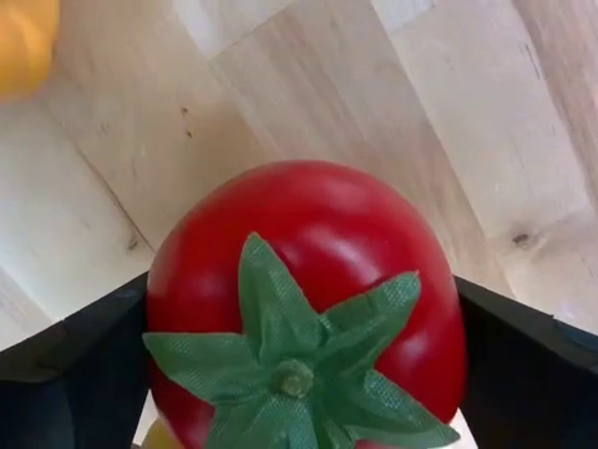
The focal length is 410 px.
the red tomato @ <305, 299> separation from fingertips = 40 mm
